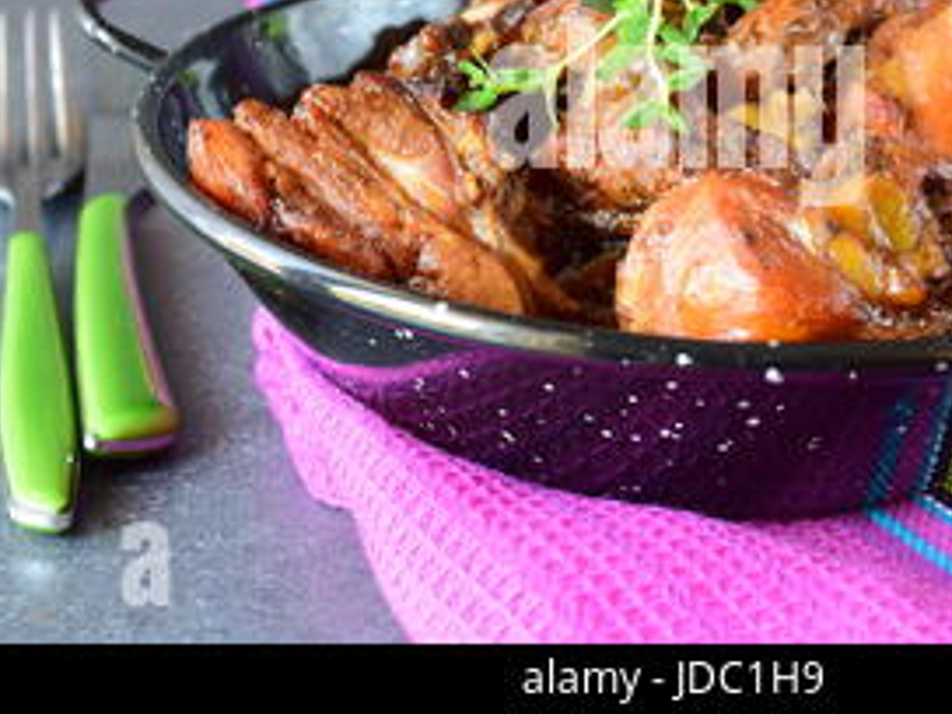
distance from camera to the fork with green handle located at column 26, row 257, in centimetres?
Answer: 79.2 cm
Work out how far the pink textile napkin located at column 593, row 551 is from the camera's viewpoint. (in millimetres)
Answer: 652 mm
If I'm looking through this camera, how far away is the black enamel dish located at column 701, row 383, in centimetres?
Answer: 61.8 cm
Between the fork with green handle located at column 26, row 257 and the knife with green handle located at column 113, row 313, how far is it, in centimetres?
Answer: 4.2 cm
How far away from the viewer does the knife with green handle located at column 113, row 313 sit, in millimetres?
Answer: 761 mm
